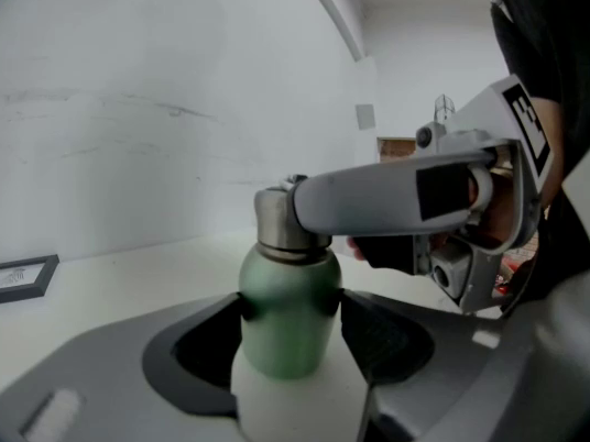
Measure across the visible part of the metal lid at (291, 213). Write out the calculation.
Physical span ≈ 3.3 cm
Edge pixels: (290, 194), (295, 250)
Apparent span = √((295 - 290)² + (250 - 194)²) = 56 px
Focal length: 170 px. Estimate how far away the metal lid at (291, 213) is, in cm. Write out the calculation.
Depth = focal length · physical span / apparent span = 170 · 3.3 / 56 = 10.0 cm
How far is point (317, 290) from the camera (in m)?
0.096
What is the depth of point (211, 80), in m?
0.313
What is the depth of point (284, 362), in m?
0.102
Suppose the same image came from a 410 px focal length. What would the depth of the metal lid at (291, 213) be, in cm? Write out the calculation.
Depth = focal length · physical span / apparent span = 410 · 3.3 / 56 = 24.2 cm
